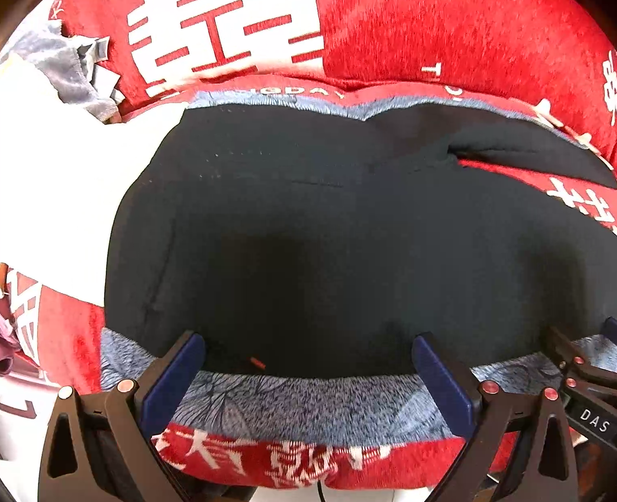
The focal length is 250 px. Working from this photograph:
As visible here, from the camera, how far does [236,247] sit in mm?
156

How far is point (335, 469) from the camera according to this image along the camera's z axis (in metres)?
0.12

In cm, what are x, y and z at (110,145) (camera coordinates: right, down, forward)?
(-30.1, -16.4, 26.5)

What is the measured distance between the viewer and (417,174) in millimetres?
174

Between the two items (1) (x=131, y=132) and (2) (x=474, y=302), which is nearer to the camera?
(2) (x=474, y=302)

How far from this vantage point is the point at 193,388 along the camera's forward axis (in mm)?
122

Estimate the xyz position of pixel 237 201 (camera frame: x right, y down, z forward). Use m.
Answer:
(-0.051, -0.036, 0.173)

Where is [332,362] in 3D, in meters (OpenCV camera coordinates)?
(0.013, 0.061, 0.128)

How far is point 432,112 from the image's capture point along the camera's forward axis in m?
0.24

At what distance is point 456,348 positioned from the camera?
120mm

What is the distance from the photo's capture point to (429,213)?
0.512 feet

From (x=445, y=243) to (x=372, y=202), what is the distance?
5.8cm

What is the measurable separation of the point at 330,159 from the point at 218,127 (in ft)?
0.41

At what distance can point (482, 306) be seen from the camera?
12.8 cm

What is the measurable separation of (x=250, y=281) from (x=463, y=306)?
13.4cm

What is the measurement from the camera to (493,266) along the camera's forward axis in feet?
0.45

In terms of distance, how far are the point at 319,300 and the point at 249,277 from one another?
45mm

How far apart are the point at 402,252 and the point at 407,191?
0.05m

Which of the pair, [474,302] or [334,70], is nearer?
[474,302]

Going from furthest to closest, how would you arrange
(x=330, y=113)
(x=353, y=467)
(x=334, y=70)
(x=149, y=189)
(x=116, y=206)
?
1. (x=334, y=70)
2. (x=330, y=113)
3. (x=116, y=206)
4. (x=149, y=189)
5. (x=353, y=467)

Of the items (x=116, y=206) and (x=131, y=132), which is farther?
(x=131, y=132)

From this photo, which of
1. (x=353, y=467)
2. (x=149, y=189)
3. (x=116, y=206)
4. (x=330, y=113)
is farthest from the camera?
(x=330, y=113)

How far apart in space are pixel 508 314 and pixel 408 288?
7.8 centimetres
